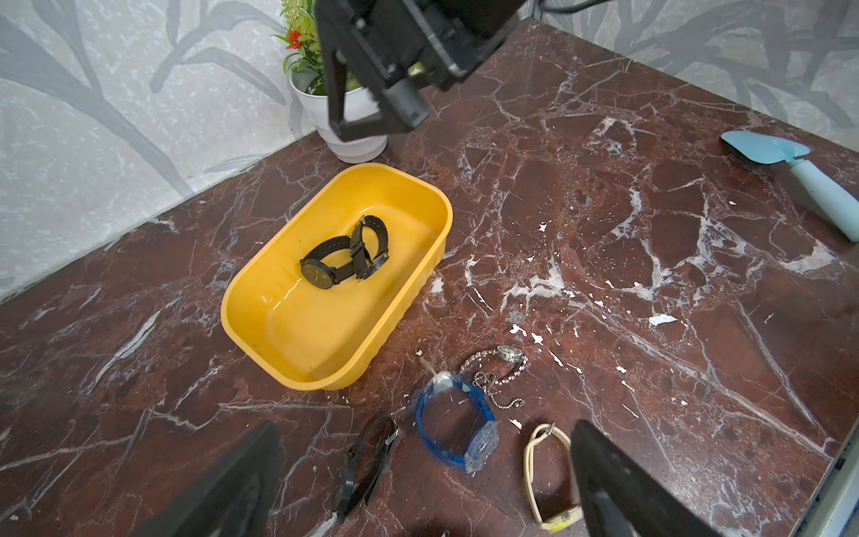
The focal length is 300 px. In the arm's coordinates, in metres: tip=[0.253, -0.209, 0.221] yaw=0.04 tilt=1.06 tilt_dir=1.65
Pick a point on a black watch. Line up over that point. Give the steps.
Black watch: at (365, 263)
Spot straight below the gripper: (445, 464)
Offset right in the image: about -0.082 m
Offset up in the image: about 0.178 m
Image right, in the arm's axes = (cos(yaw), sin(yaw)) = (cos(0.04), sin(0.04)) = (0.999, 0.040)
Image up, in the arm's axes = (-sin(yaw), cos(yaw)) = (-0.040, 0.999)
Move = offset right * image right + offset up * image up = -0.082 * (0.999, 0.040) + 0.178 * (-0.040, 0.999) = (-0.089, 0.175) m
Target = tip + move = (0.253, -0.209) + (-0.089, 0.175) = (0.164, -0.034) m
Distance to move = sqrt((-0.089)^2 + 0.175^2) = 0.196 m
Lined up before moving (within 0.02 m)? 0.196 >= 0.02, so no
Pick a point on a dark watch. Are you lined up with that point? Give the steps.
Dark watch: at (356, 489)
Spot straight below the gripper: (445, 464)
Offset right in the image: about -0.079 m
Offset up in the image: about -0.017 m
Image right, in the arm's axes = (cos(yaw), sin(yaw)) = (cos(0.04), sin(0.04)) = (0.999, 0.040)
Image up, in the arm's axes = (-sin(yaw), cos(yaw)) = (-0.040, 0.999)
Move = offset right * image right + offset up * image up = -0.079 * (0.999, 0.040) + (-0.017) * (-0.040, 0.999) = (-0.078, -0.020) m
Target = tip + move = (0.253, -0.209) + (-0.078, -0.020) = (0.175, -0.229) m
Distance to move = sqrt((-0.078)^2 + (-0.020)^2) = 0.081 m
Lined up (within 0.02 m)? 0.081 >= 0.02, so no
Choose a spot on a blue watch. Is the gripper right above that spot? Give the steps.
Blue watch: at (445, 381)
Spot straight below the gripper: (445, 464)
Offset right in the image: about 0.003 m
Offset up in the image: about 0.064 m
Image right, in the arm's axes = (cos(yaw), sin(yaw)) = (cos(0.04), sin(0.04)) = (0.999, 0.040)
Image up, in the arm's axes = (-sin(yaw), cos(yaw)) = (-0.040, 0.999)
Move = offset right * image right + offset up * image up = 0.003 * (0.999, 0.040) + 0.064 * (-0.040, 0.999) = (0.000, 0.064) m
Target = tip + move = (0.253, -0.209) + (0.000, 0.064) = (0.253, -0.145) m
Distance to move = sqrt(0.000^2 + 0.064^2) = 0.064 m
Lined up (within 0.02 m)? 0.064 >= 0.02, so no
